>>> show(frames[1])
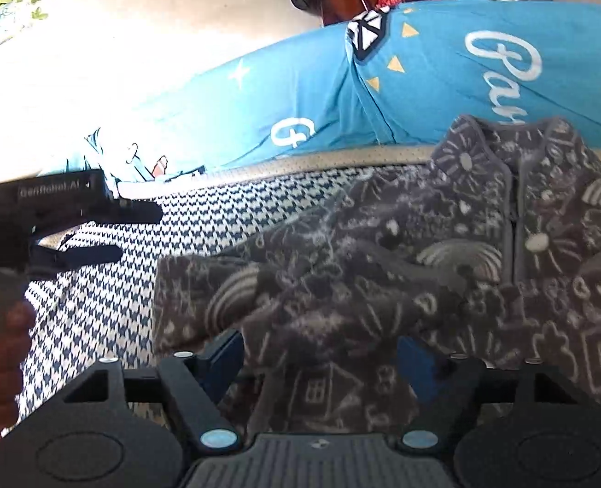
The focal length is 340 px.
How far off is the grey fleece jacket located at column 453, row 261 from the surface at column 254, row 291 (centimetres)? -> Somewhere around 14.0 centimetres.
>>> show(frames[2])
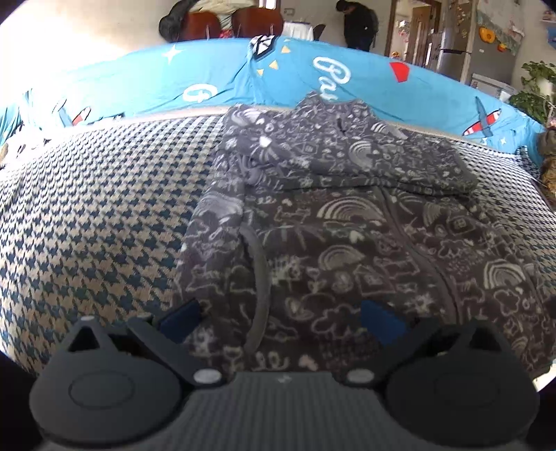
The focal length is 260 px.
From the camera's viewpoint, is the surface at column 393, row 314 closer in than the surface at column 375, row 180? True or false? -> true
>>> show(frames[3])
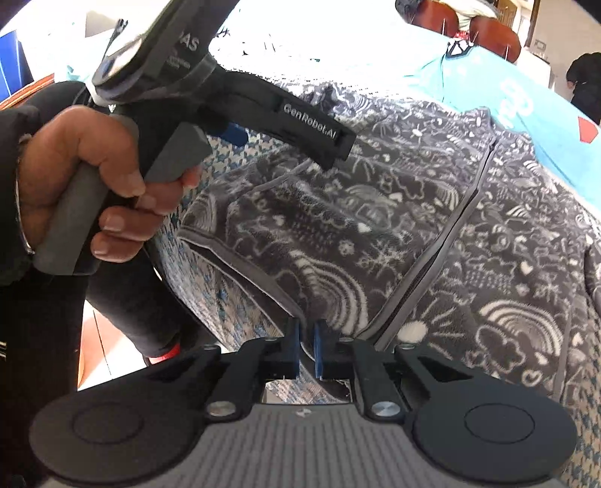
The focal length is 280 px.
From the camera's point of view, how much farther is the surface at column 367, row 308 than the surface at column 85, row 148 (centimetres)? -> 6.9 centimetres farther.
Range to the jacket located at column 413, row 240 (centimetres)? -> 19.8 centimetres or so.
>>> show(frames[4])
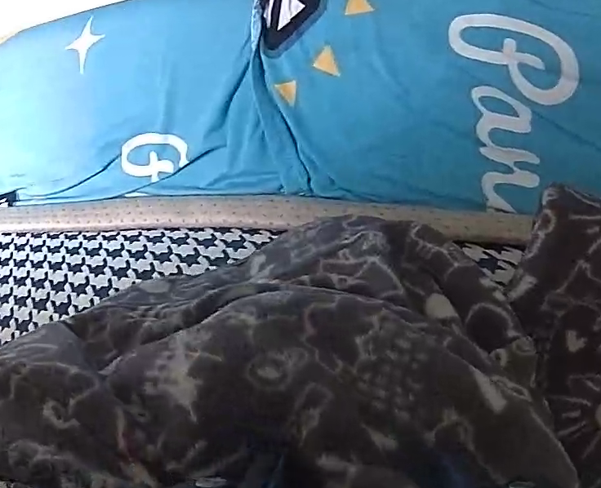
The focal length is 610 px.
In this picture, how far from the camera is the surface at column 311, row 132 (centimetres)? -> 41.2 centimetres.
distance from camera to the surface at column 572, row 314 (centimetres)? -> The surface at column 572, row 314 sits about 24.4 centimetres away.
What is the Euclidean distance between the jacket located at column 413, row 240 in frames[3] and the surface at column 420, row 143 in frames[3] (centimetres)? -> It's about 21.5 centimetres.
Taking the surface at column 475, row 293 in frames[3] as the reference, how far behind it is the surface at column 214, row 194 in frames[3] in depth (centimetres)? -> Depth difference is 3.3 centimetres.
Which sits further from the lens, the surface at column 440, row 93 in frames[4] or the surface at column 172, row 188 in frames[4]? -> The farther one is the surface at column 172, row 188 in frames[4].
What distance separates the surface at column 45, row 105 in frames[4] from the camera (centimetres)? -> Close to 52.0 centimetres.
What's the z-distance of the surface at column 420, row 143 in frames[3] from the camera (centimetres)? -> The depth is 33.5 centimetres.
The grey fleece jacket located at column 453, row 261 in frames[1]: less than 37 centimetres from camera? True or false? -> true
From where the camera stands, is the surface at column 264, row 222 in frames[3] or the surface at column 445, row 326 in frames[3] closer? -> It's the surface at column 445, row 326 in frames[3].
